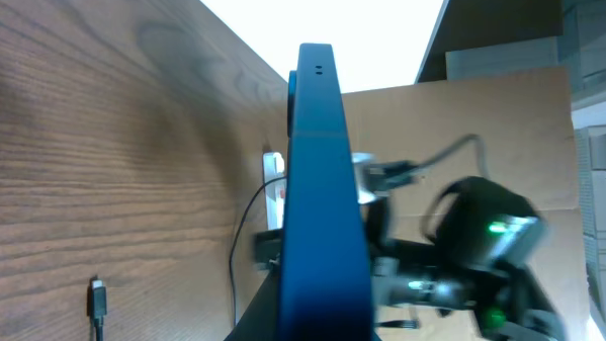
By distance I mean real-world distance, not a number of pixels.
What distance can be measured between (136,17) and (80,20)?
0.248 ft

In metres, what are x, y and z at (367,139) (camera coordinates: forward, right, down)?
(1.045, 0.206, -0.100)

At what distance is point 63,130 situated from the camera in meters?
0.254

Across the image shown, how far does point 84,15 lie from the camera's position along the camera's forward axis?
0.279 meters

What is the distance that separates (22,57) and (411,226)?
97.7 cm

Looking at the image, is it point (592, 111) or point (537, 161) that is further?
point (592, 111)

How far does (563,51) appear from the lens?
8.701ft

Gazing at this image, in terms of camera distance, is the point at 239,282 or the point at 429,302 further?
the point at 239,282

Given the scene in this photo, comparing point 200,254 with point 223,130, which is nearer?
point 200,254

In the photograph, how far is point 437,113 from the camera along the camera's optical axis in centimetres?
97.9

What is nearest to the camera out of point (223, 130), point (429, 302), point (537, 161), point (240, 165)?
point (429, 302)

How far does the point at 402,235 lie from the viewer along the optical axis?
1019 mm

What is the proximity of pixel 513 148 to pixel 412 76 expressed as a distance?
1.157 feet

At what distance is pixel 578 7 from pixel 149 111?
3.375 meters

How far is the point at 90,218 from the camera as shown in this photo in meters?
0.272

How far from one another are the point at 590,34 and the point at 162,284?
337.4 centimetres

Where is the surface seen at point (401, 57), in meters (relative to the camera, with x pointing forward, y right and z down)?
(0.806, 0.243, -0.280)

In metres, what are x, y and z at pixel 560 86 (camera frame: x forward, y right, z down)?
(0.879, 0.707, -0.230)

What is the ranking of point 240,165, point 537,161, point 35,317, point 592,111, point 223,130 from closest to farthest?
point 35,317 < point 223,130 < point 240,165 < point 537,161 < point 592,111

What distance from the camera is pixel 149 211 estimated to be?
342 millimetres

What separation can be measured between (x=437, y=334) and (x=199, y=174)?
936 mm

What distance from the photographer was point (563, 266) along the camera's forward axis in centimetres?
89.2

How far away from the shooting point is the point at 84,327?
261 millimetres
